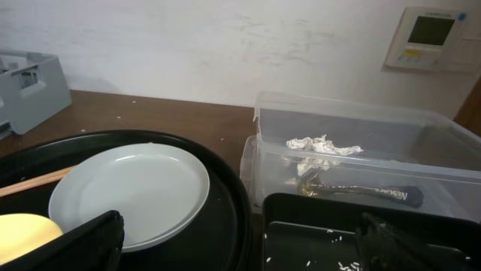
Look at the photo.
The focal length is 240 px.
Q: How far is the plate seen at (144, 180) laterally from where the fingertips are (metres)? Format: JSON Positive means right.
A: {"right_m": -0.137}
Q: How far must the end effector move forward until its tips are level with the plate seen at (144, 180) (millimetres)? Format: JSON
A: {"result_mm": 220}
